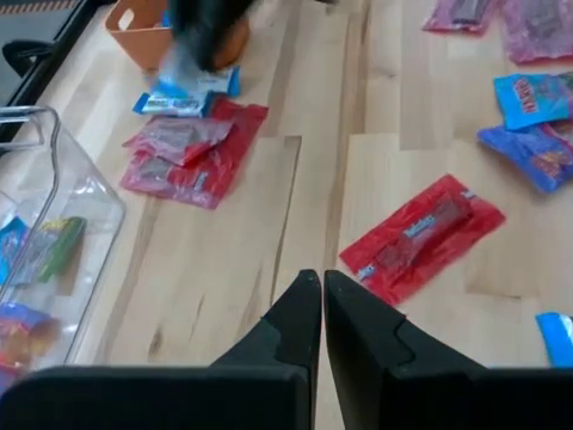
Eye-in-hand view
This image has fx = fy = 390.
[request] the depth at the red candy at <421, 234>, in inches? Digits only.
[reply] 11.0
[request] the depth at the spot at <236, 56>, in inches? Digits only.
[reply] 17.5
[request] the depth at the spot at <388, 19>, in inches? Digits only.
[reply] 16.6
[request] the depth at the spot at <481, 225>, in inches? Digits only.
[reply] 10.8
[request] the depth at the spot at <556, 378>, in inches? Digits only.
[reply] 1.4
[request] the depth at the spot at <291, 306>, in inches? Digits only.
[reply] 3.2
